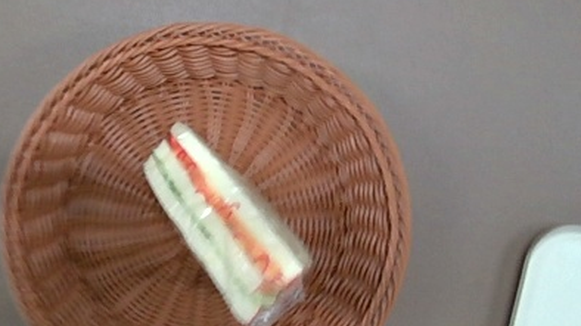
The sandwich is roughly 5.6 centimeters across.
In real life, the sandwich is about 14.7 centimeters long.
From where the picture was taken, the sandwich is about 36.3 centimeters away.
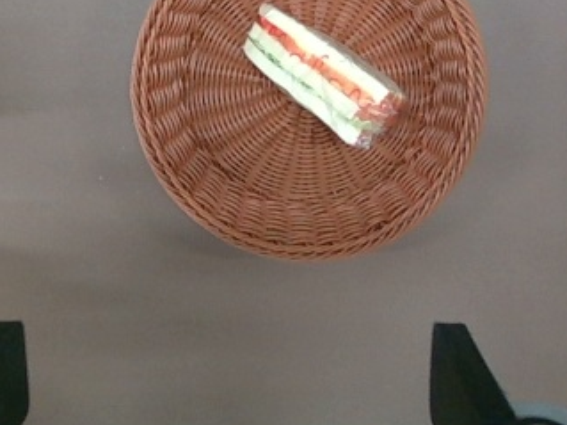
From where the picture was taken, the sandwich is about 52.7 centimeters away.
